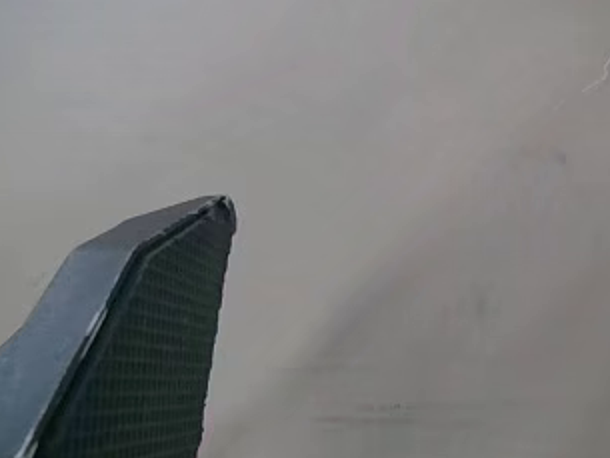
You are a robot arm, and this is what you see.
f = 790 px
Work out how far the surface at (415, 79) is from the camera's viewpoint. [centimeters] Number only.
18.6
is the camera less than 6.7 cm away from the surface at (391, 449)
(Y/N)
N.
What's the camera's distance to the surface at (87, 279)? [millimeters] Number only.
76
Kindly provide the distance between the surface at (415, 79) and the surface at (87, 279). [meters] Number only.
0.125
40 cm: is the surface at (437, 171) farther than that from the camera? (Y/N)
N.
